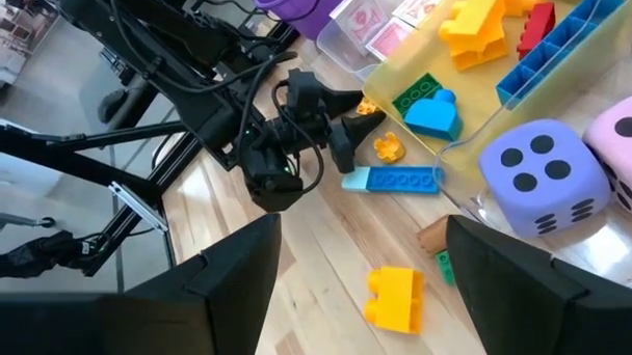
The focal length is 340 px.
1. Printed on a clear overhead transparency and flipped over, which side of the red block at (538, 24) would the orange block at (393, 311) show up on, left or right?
Right.
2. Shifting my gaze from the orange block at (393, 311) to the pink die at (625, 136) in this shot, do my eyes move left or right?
Right.
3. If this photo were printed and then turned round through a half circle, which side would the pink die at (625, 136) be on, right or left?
Left.
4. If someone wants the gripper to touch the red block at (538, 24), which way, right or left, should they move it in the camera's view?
Right.
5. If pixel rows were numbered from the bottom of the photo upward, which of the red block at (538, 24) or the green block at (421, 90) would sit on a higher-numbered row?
The red block.
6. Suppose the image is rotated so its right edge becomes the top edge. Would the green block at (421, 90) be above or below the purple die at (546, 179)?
Below.
